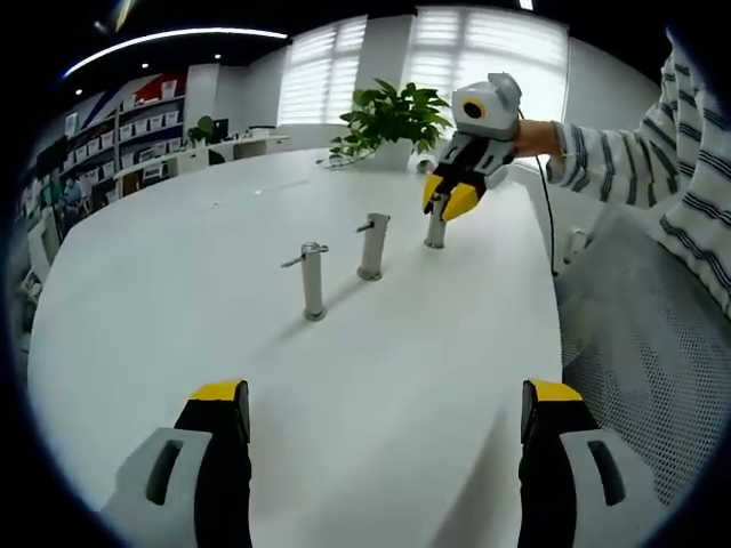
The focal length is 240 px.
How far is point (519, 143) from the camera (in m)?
0.232
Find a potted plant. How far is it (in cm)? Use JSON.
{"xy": [392, 122], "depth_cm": 71.7}
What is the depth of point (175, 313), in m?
0.161
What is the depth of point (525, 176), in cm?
185.5
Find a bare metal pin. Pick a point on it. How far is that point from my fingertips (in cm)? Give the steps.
Where the fingertips would meet: pixel (387, 391), depth ≈ 11.6 cm
Bare metal pin: pixel (369, 271), depth ≈ 24.2 cm
Ahead = object depth - fingertip depth = 24.2 - 11.6 = 12.6 cm
Right of the fingertips ≈ -1.5 cm
Down from the fingertips ≈ -6.6 cm
Distance = √(ahead² + right² + down²) = √(12.6² + (-1.5)² + (-6.6)²) = 14.3 cm
